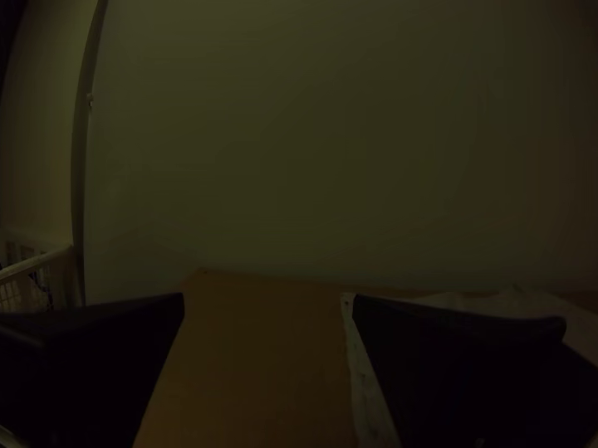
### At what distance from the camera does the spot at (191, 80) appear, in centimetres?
around 53.0 cm

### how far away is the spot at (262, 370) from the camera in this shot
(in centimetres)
around 26.2 cm

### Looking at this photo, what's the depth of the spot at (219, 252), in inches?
around 23.4 in

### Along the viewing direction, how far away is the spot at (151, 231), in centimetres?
around 59.6 cm

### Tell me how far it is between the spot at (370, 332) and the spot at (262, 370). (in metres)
around 0.211 m

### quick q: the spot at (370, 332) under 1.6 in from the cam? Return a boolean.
false

